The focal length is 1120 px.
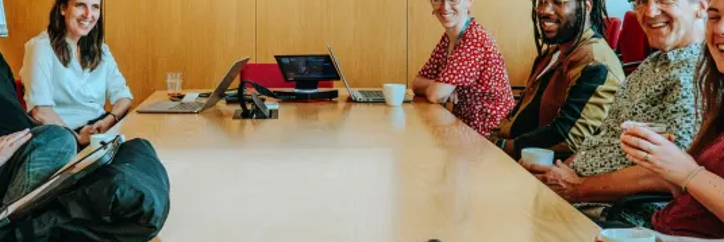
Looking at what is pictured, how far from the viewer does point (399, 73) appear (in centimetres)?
722

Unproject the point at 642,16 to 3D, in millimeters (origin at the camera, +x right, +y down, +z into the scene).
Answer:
(749, -278, 3020)

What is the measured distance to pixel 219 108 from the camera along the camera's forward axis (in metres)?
4.20

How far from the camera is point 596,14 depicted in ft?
13.5

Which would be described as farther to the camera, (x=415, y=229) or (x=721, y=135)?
(x=721, y=135)

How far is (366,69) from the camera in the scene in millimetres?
7248

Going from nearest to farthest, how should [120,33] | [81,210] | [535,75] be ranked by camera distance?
[81,210] → [535,75] → [120,33]

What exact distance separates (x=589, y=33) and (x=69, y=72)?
90.2 inches

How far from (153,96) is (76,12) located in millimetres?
496

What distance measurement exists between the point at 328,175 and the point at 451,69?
7.82 ft

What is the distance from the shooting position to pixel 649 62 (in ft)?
9.83

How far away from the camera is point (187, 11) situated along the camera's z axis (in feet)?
23.5

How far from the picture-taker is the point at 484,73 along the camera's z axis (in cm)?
477

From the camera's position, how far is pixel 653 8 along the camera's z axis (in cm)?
297

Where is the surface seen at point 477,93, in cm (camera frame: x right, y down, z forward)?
(49, -12, 481)

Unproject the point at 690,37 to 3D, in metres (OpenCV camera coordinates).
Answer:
(0.86, -0.22, 2.94)

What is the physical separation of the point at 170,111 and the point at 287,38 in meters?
3.25

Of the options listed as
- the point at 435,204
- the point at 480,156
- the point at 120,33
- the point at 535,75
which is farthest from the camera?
the point at 120,33

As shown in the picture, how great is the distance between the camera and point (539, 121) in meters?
4.02

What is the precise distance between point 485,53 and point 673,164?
2641 mm

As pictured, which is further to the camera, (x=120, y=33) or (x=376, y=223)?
(x=120, y=33)

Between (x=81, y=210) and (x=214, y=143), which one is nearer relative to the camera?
(x=81, y=210)

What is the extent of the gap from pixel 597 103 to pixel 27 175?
1.80m
